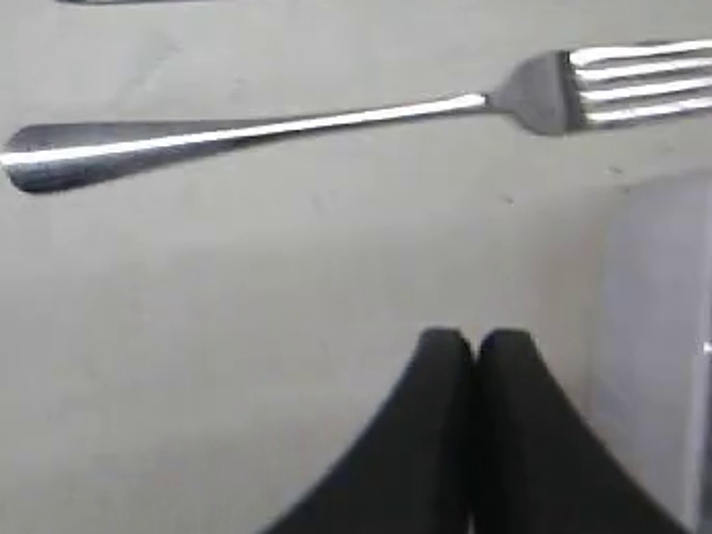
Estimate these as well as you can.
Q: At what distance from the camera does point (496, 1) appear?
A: 11.5 in
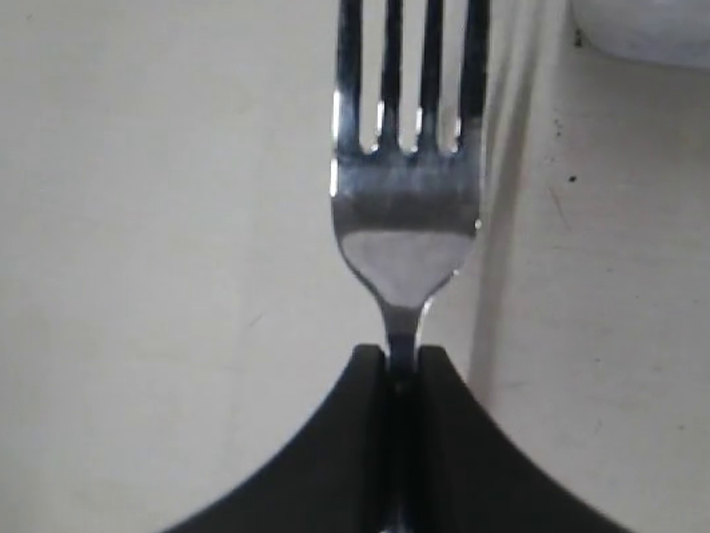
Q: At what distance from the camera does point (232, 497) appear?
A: 2.8 in
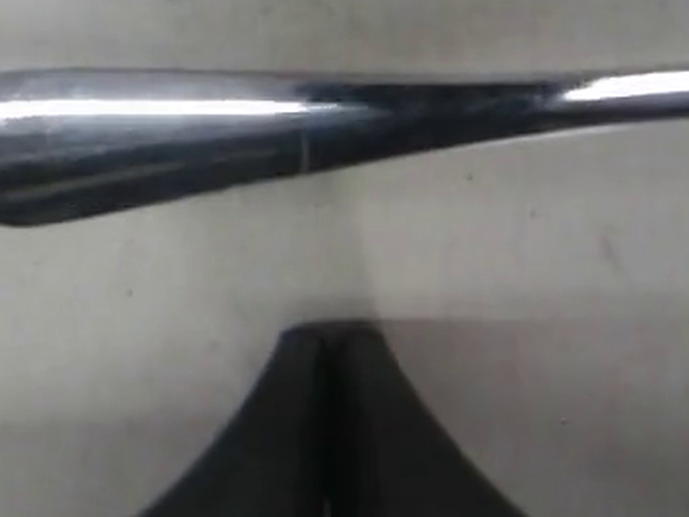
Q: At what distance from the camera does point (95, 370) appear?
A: 4.9 in
